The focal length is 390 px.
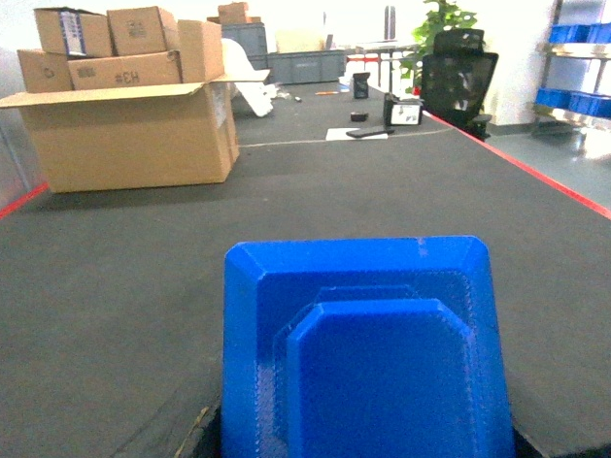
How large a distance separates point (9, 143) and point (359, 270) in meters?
1.31

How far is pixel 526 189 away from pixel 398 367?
3.201 ft

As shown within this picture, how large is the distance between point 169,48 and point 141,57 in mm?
85

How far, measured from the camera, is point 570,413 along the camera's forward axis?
37.6 cm

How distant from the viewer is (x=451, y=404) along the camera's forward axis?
6.2 centimetres

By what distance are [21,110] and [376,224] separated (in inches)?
35.28

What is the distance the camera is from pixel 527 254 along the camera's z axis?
2.137 feet

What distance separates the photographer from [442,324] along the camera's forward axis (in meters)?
0.06

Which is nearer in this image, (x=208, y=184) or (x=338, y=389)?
(x=338, y=389)

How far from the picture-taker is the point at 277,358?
64mm

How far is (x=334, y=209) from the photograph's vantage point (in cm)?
86.4

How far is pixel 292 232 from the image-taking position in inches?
30.61

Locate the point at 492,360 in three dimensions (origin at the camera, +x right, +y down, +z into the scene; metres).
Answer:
(0.032, 0.022, 0.064)

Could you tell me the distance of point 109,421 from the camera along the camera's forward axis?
0.41 metres

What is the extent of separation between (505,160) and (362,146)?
44.1cm

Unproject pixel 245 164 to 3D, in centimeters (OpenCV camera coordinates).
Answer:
(-18.3, -19.7, 120.6)

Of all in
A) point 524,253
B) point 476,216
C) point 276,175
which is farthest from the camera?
point 276,175

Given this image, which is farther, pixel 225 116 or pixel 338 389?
pixel 225 116

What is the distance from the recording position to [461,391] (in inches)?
2.45

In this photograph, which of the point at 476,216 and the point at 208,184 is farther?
the point at 208,184

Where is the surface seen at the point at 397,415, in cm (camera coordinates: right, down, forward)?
(1.5, 3.1, 6.3)

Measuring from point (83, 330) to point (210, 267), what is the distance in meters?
0.21

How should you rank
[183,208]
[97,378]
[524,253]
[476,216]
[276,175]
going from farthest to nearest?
[276,175] > [183,208] > [476,216] > [524,253] > [97,378]
